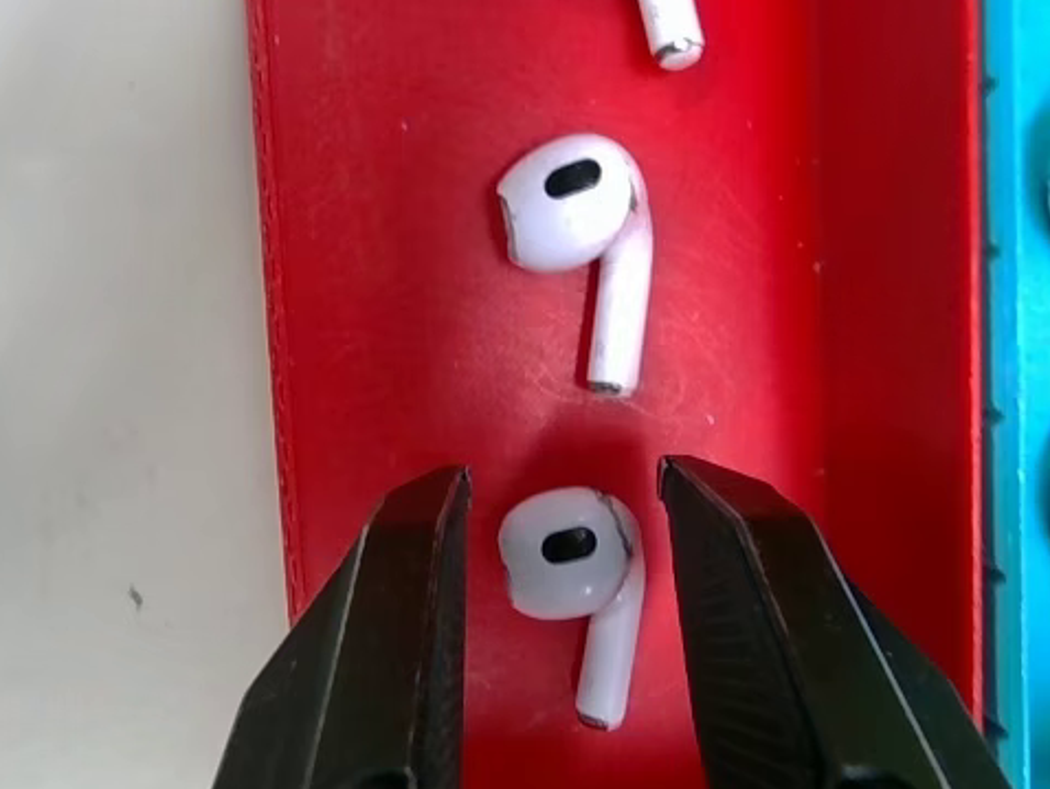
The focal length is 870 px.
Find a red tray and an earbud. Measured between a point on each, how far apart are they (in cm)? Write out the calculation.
Red tray: at (811, 159), depth ~ 11.8 cm
Earbud: at (572, 546), depth ~ 10.8 cm
Difference in the image plane ~ 6.1 cm
Depth difference = 11.8 - 10.8 = 1.0 cm
Total distance = sqrt(difference in the image plane**2 + depth difference**2) = sqrt(6.1**2 + 1.0**2) = 6.2 cm
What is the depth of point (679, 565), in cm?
9.3
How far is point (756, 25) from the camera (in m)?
0.115
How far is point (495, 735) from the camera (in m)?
0.117
